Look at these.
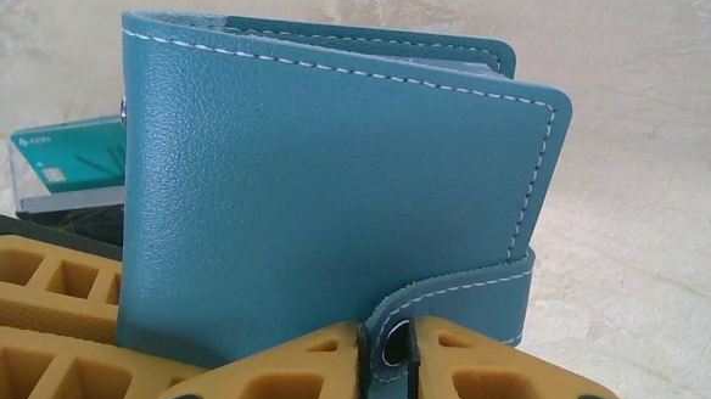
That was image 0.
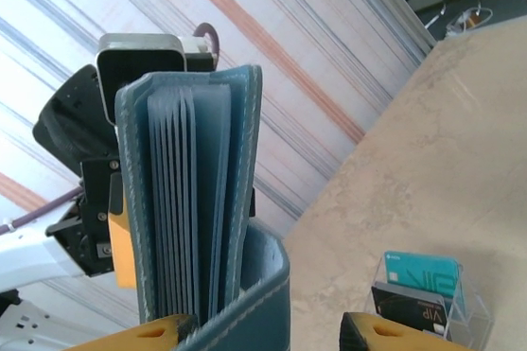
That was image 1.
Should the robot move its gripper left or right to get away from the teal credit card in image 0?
right

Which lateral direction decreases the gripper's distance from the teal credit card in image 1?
right

